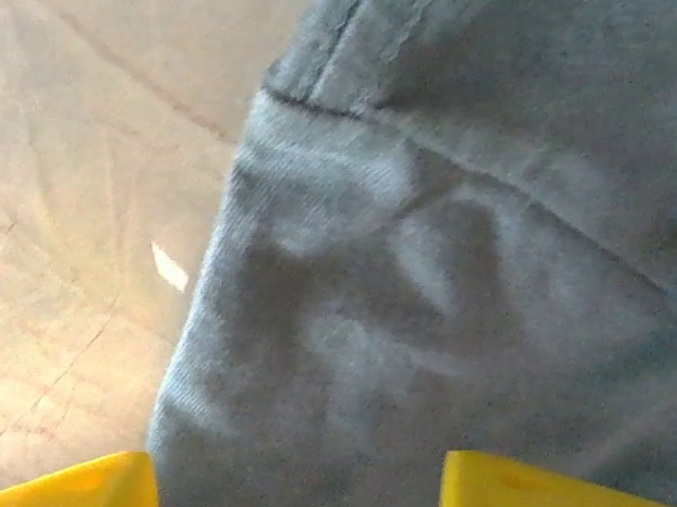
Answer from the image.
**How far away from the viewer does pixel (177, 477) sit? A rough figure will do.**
approximately 12 centimeters

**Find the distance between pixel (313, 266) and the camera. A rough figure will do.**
approximately 10 centimeters

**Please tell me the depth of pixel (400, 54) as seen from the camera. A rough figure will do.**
approximately 8 centimeters

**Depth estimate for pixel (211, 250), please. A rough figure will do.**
approximately 9 centimeters

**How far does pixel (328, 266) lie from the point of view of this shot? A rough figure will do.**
approximately 10 centimeters

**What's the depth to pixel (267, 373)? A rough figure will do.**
approximately 11 centimeters

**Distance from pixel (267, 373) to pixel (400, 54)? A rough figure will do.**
approximately 6 centimeters

